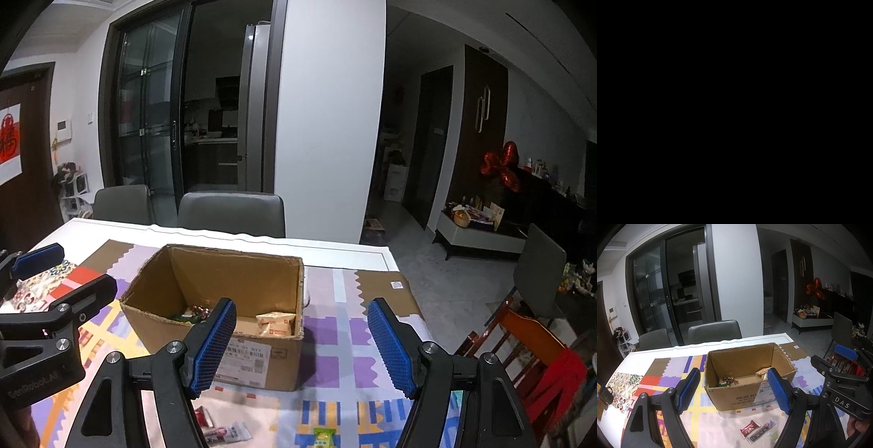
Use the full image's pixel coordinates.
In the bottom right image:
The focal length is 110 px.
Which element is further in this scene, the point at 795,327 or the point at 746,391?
the point at 795,327

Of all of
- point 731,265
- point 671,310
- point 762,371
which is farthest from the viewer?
point 671,310

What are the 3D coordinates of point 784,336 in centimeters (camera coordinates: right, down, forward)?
(35.5, -3.0, 68.8)

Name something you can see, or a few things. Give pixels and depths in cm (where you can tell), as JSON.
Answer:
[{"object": "beige snack packet", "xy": [761, 372], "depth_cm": 37.5}, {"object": "dark bar wrapper", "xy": [761, 431]}, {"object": "red packet", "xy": [749, 428], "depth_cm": 22.5}, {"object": "open cardboard box", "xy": [745, 396], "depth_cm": 25.3}]

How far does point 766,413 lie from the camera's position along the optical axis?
0.906 ft

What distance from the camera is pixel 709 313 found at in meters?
1.521

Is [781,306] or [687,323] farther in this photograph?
[687,323]

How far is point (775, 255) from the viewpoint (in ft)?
7.496

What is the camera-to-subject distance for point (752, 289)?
4.111ft

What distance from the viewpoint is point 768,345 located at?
0.356 meters

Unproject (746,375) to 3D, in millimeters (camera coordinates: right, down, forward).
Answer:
(51, 139, 418)

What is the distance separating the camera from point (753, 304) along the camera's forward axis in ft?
4.464

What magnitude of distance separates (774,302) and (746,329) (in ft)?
7.693

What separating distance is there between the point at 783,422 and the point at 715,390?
244mm

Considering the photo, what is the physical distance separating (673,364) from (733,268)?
4.036 feet

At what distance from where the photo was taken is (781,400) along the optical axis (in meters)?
0.080

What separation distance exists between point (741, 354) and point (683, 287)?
372.3 cm

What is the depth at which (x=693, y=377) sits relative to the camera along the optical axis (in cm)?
10.2
